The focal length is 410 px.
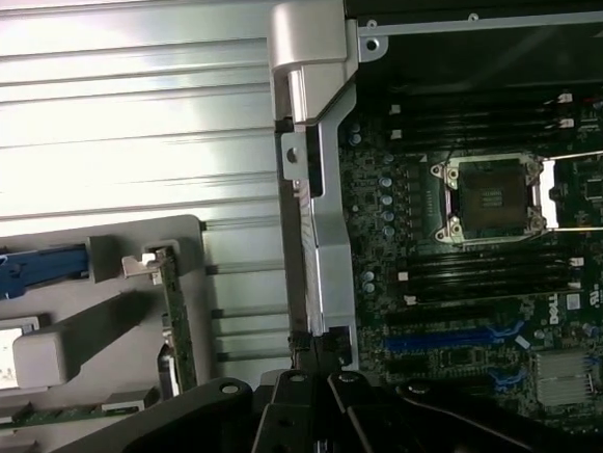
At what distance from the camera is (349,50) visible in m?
0.197

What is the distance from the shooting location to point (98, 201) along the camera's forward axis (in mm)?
358

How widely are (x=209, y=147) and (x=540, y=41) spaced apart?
0.254 meters

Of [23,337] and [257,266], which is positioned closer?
[23,337]

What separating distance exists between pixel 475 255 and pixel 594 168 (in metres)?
0.128

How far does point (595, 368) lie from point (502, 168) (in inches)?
7.62

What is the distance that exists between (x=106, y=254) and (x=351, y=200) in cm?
20.9

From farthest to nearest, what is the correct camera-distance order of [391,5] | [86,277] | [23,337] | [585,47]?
1. [86,277]
2. [585,47]
3. [23,337]
4. [391,5]

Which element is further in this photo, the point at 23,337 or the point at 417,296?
the point at 417,296

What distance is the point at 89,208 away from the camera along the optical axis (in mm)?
358

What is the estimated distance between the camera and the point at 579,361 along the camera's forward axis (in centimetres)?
35.7

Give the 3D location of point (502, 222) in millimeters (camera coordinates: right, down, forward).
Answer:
(172, -3, 351)

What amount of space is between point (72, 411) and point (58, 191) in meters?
0.192

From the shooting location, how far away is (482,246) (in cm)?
35.1

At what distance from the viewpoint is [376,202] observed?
1.138 feet

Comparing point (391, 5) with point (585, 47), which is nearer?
point (391, 5)

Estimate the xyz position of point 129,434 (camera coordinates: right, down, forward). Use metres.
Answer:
(-0.034, 0.041, 0.080)

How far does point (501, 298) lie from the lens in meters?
0.354

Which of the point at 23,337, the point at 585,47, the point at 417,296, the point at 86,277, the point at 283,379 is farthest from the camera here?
the point at 417,296

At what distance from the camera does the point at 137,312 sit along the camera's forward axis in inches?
13.83

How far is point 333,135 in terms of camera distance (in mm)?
212

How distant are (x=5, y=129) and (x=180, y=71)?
0.539 feet

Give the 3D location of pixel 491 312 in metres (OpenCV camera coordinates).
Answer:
(0.163, 0.074, 0.354)
